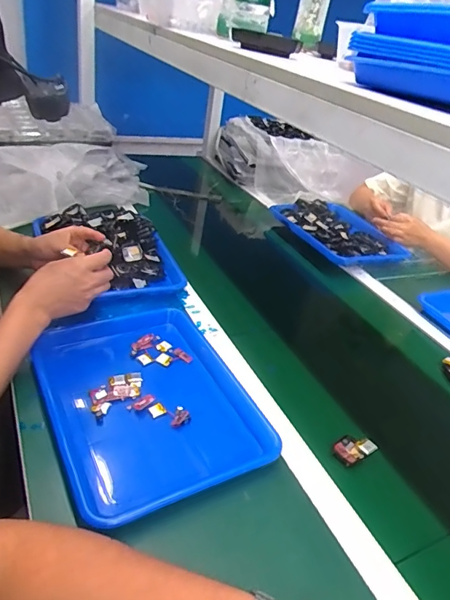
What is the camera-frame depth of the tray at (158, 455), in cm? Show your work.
Edges: (73, 502), (278, 435)
Real size parallel to the image plane ≈ 30.0 cm
Apparent size = √((278 − 73)² + (502 − 435)²) = 216 px
Focal length ≈ 450 px
Depth = focal length × real size ÷ apparent size = 450 × 30.0 ÷ 216 = 62.5 cm
